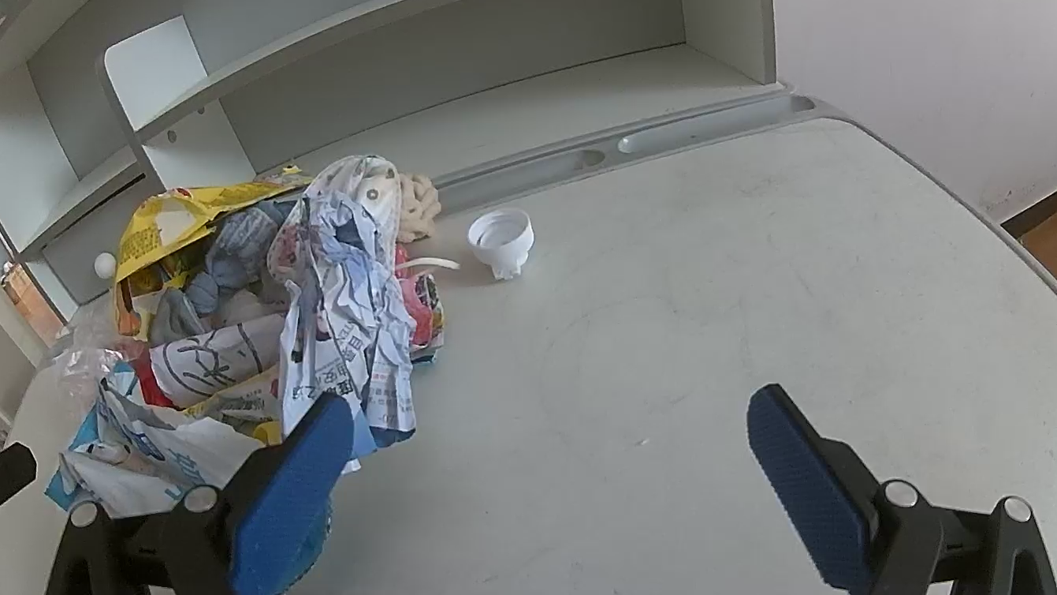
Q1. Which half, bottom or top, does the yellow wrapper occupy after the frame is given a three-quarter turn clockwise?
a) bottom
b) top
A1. a

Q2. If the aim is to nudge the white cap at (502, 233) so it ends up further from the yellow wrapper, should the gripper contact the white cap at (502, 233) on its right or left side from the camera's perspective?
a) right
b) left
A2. b

